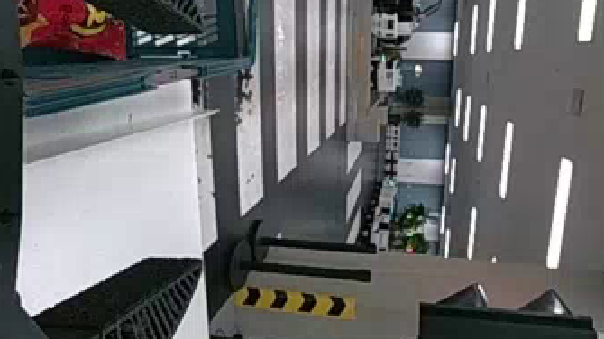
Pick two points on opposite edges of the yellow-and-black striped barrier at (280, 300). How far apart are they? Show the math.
Physical size: about 77.7 cm
Edges: (236, 295), (354, 309)
Apparent size = sqrt((354 - 236)^2 + (309 - 295)^2) = 119 px
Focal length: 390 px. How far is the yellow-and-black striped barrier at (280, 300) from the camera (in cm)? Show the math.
Distance = focal length * physical size / apparent size = 390 * 77.7 / 119 = 254.6 cm
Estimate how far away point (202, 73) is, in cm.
34.3
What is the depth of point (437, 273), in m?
2.859
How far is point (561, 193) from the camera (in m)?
3.975
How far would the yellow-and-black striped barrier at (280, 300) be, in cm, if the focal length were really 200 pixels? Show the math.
Distance = focal length * physical size / apparent size = 200 * 77.7 / 119 = 130.6 cm
